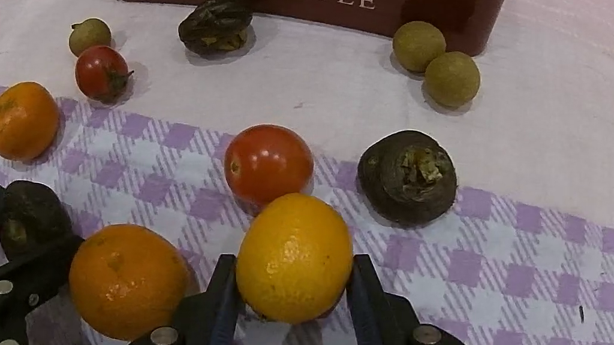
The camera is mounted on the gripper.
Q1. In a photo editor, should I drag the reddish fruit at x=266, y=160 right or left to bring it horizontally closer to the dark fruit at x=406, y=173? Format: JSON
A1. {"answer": "right"}

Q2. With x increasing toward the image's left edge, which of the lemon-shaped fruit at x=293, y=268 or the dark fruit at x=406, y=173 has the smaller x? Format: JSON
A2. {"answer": "the dark fruit"}

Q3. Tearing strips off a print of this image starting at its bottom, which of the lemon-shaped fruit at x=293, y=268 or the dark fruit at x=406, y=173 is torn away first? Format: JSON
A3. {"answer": "the lemon-shaped fruit"}

